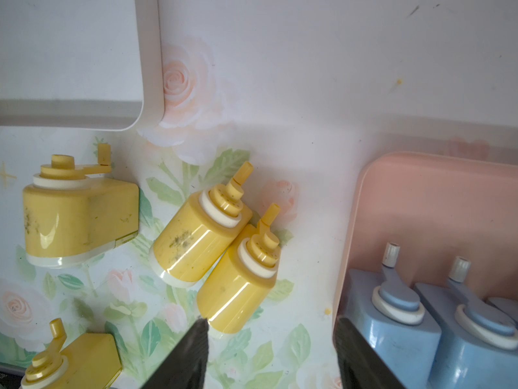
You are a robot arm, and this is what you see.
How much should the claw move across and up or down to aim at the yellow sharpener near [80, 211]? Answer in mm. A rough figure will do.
160 mm left; 1 mm up

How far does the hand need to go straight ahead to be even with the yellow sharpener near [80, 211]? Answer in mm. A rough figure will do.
94 mm

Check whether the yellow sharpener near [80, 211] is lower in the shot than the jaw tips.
no

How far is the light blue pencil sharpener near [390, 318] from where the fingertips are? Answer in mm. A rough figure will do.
108 mm

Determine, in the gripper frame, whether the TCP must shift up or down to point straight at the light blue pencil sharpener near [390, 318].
down

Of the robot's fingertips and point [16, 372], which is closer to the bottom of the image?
point [16, 372]

